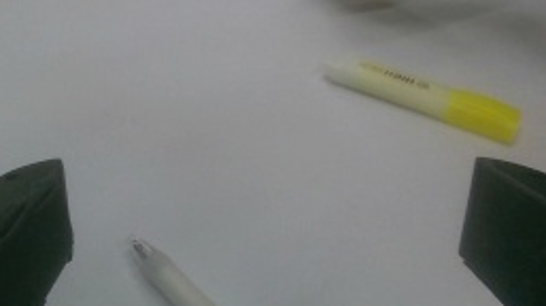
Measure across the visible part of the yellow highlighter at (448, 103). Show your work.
Physical size ≈ 11.7 cm
Endpoints: (330, 64), (520, 127)
Apparent size = √((520 − 330)² + (127 − 64)²) = 200 px
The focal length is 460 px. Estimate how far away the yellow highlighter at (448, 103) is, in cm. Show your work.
Depth = focal length × physical size / apparent size = 460 × 11.7 / 200 = 26.9 cm
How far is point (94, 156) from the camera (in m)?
0.245
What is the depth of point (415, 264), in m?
0.201
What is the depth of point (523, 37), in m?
0.380
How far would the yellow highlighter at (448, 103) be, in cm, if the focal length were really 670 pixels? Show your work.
Depth = focal length × physical size / apparent size = 670 × 11.7 / 200 = 39.2 cm
